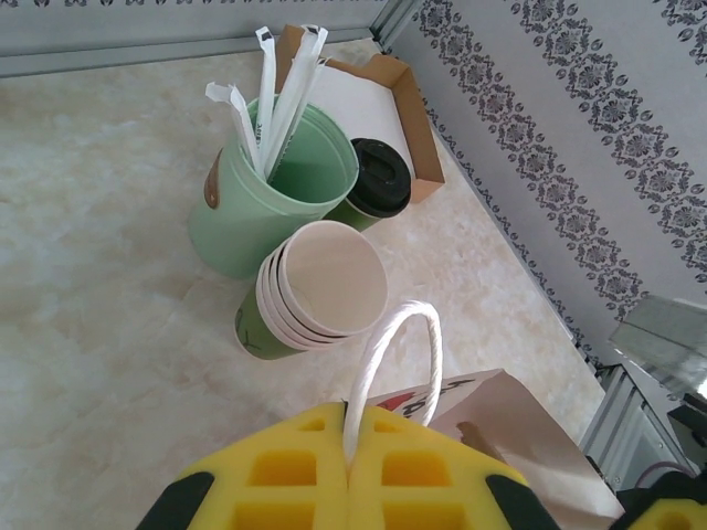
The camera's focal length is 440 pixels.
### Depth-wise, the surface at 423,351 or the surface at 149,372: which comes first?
The surface at 149,372 sits closer.

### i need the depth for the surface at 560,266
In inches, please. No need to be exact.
Roughly 30 in from the viewpoint.

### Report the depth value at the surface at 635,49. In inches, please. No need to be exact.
The surface at 635,49 sits about 22 in away.

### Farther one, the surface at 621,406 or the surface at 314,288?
I think the surface at 621,406.

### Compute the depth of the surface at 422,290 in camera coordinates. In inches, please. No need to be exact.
I'd say 22 in.

